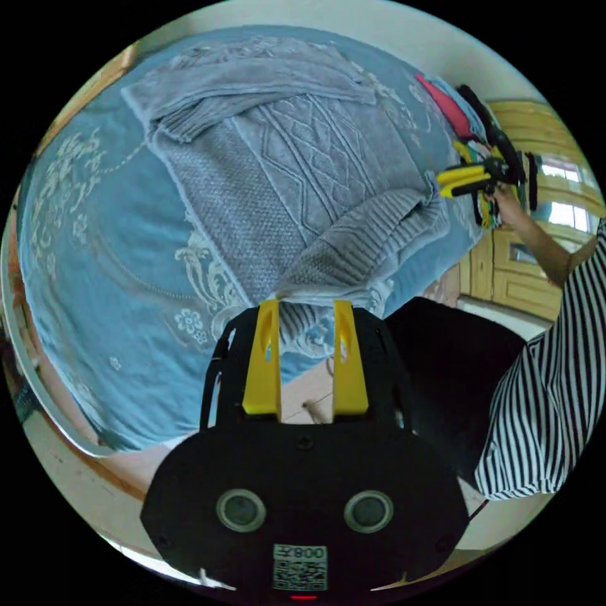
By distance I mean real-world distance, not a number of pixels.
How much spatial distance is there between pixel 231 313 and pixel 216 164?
0.784 ft

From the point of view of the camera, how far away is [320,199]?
0.906 feet

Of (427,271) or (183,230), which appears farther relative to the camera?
(427,271)

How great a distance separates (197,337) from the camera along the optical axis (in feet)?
0.851

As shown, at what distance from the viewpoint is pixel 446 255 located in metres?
0.476

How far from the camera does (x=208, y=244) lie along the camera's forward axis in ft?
0.778

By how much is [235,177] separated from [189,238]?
116mm

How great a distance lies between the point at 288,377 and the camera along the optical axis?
13.40 inches

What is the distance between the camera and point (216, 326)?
10.55 inches

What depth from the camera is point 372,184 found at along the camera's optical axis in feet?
0.999

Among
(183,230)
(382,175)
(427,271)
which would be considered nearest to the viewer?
(183,230)

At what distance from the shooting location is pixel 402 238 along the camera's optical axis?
310mm

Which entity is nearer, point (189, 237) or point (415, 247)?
point (189, 237)

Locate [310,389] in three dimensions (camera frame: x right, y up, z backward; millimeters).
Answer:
(35, -615, -1262)

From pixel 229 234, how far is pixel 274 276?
95mm

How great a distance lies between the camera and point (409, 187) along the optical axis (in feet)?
1.090

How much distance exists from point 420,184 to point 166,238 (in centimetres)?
57.0

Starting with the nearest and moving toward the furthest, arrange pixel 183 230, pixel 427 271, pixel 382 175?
pixel 183 230 → pixel 382 175 → pixel 427 271

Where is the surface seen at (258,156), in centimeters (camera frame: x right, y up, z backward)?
(-7.7, 24.4, -21.7)

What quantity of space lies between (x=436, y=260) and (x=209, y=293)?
1.995ft

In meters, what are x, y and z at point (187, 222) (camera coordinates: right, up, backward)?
(-0.180, 0.131, -0.215)

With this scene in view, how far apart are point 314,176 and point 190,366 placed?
0.397 m
